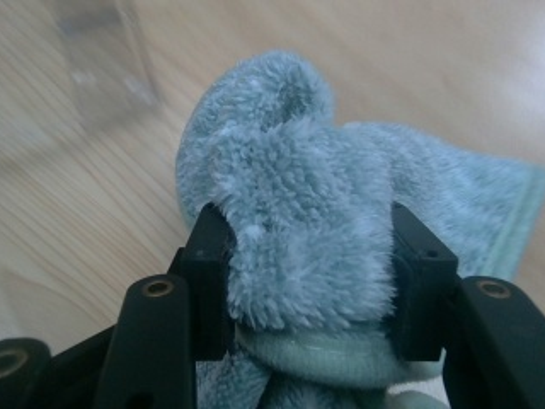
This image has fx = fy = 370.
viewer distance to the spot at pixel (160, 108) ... 199 millimeters
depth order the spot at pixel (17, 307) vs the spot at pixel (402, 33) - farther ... the spot at pixel (402, 33)
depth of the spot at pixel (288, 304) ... 78 millimeters
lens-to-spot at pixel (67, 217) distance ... 171 millimeters
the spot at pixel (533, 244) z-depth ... 178 millimeters
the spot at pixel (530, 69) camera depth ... 226 millimeters
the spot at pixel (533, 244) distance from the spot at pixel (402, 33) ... 145 millimeters
